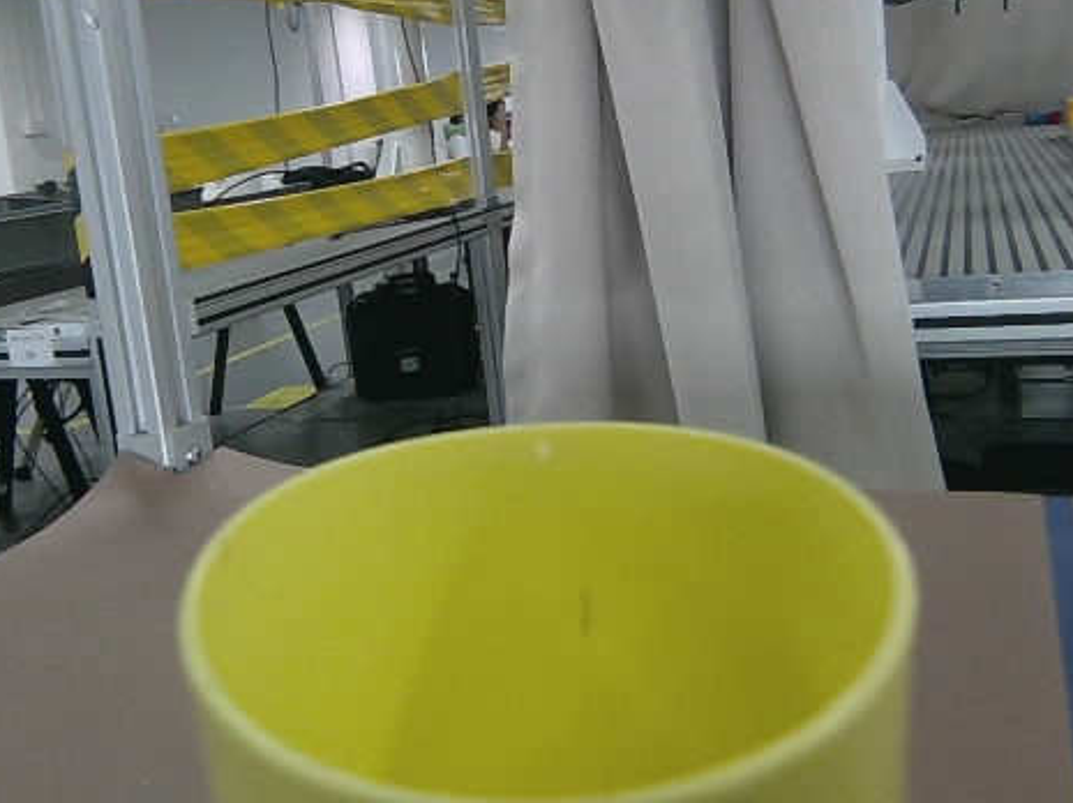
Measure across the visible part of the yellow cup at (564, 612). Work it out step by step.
Physical size ≈ 7.6 cm
Endpoints: (181, 612), (914, 612)
Size in pixels = 914 - 181 = 733 px
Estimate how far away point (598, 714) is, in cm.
14.7
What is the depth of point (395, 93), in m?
2.048
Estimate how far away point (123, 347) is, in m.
0.511
